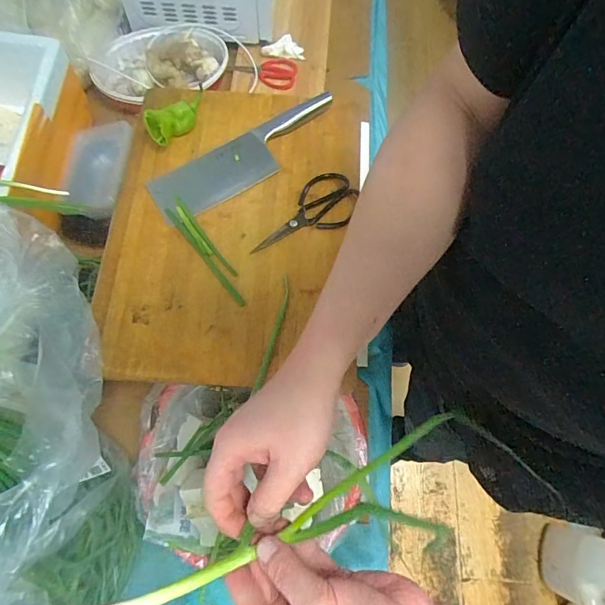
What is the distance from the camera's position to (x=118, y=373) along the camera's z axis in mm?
506

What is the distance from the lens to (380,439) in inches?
25.54

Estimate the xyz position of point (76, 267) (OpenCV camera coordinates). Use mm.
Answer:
(-308, -47, 563)

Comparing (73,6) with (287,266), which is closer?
(287,266)

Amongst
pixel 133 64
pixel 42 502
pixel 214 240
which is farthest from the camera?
pixel 133 64

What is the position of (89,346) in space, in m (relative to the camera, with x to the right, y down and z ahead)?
(-0.261, 0.054, 0.505)

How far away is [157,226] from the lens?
0.58 metres

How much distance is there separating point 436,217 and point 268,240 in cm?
29.1

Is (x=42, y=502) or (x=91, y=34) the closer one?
(x=42, y=502)

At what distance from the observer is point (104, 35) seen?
836mm

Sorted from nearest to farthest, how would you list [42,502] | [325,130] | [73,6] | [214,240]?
[42,502] < [214,240] < [325,130] < [73,6]

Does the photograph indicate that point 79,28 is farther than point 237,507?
Yes

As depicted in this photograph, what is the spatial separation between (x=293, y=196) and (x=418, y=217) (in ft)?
1.05

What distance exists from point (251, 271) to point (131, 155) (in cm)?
26.7

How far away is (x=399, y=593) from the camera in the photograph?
0.854ft

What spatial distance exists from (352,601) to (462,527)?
1291 mm

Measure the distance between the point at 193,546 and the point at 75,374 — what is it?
0.25 meters

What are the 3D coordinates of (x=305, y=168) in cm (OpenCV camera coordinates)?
(0.5, -20.3, 62.4)

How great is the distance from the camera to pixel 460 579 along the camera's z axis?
1.25m

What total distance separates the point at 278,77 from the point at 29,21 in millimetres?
545

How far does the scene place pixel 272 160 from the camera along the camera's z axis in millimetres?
619

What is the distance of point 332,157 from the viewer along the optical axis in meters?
0.64

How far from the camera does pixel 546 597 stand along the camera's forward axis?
1.25 m
